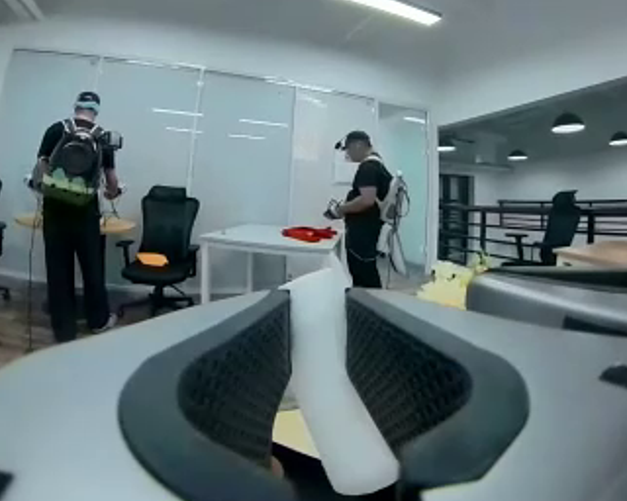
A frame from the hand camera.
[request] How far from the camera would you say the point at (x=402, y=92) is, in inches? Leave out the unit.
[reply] 137.3
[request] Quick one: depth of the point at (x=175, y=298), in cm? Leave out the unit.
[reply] 251.9
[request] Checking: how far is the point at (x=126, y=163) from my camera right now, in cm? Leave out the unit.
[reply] 248.7
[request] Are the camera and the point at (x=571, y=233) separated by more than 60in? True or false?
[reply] True.
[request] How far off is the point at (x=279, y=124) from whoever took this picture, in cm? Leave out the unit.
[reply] 295.7
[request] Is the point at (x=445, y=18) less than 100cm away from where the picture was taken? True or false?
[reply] False.
